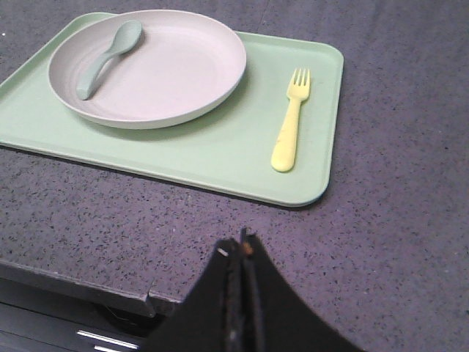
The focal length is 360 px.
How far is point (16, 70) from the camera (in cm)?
45.6
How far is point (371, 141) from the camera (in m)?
0.375
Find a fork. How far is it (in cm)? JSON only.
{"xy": [289, 121], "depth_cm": 38.1}
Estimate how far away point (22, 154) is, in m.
0.363
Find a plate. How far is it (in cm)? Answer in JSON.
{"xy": [176, 73], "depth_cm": 44.4}
